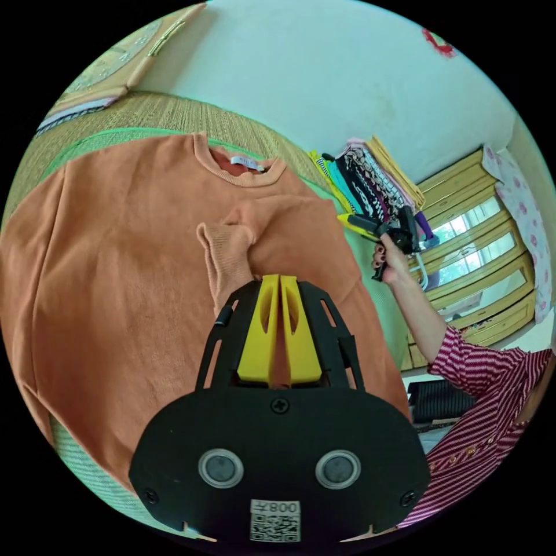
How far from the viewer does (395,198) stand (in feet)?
1.816

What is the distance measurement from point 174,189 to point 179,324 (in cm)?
17.7

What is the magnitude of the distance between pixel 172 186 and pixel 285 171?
0.289 metres

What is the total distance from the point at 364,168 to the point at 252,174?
61.5 centimetres

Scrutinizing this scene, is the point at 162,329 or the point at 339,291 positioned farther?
the point at 339,291

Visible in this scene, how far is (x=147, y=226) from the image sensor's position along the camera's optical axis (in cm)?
13.8

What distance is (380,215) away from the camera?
0.644 m

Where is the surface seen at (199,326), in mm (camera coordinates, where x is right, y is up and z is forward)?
(-82, -43, 150)

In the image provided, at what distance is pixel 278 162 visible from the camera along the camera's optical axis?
0.346 m

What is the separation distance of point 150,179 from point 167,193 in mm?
37

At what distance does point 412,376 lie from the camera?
1464 mm

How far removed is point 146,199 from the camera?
0.467 ft

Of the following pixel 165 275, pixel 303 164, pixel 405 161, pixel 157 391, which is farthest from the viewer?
pixel 405 161

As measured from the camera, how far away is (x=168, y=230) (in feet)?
0.508

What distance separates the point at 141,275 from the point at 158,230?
59mm

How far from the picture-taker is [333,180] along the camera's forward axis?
2.319ft

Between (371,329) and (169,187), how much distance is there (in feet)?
1.667

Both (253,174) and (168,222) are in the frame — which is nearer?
(168,222)

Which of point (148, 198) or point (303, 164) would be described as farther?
point (303, 164)

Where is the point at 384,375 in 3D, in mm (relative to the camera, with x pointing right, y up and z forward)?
(287, -250, 352)

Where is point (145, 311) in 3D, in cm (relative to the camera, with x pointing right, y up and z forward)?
(-12.3, -2.5, 11.6)

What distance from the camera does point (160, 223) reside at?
0.494 ft

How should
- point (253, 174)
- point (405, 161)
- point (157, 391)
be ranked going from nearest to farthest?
1. point (157, 391)
2. point (253, 174)
3. point (405, 161)
